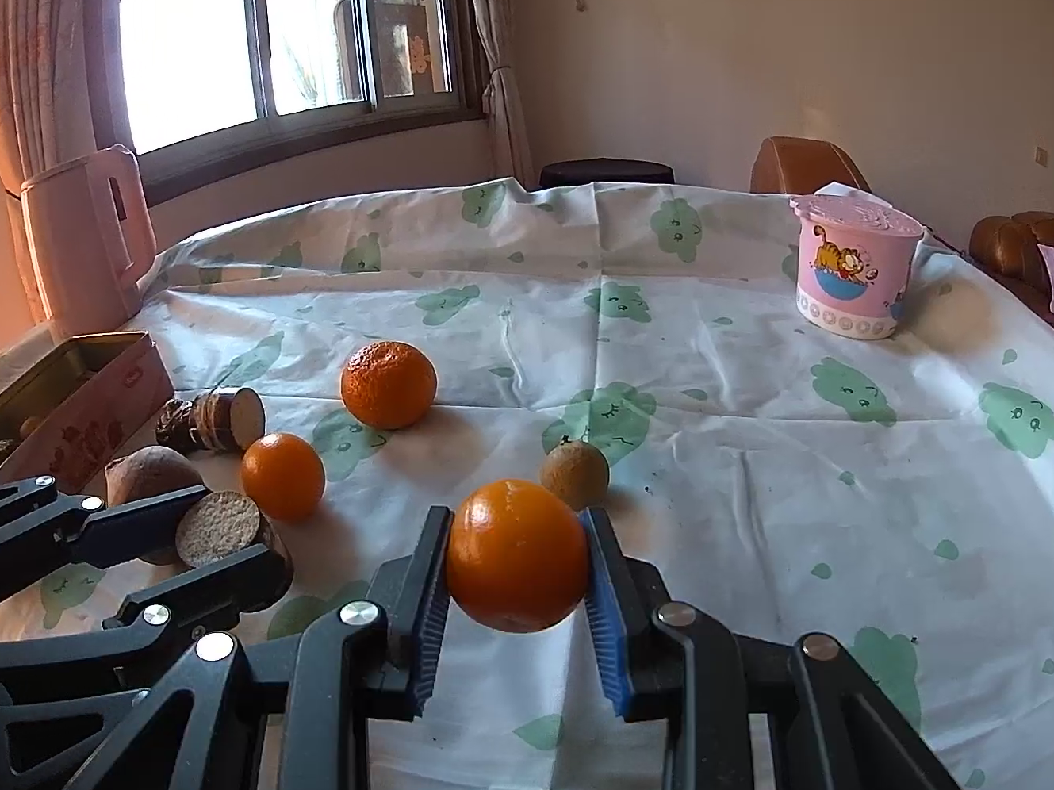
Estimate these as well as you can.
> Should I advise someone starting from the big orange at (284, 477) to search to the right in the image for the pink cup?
yes
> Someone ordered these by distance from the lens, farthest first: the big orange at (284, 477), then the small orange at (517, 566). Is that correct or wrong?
correct
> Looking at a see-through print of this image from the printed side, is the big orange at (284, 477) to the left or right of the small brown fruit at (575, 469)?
left
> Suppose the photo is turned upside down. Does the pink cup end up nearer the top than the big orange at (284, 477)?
no
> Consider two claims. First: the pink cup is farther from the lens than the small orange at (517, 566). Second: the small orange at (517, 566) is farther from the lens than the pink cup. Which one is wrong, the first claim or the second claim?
the second claim
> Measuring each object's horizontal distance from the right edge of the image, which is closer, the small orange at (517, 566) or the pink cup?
the pink cup
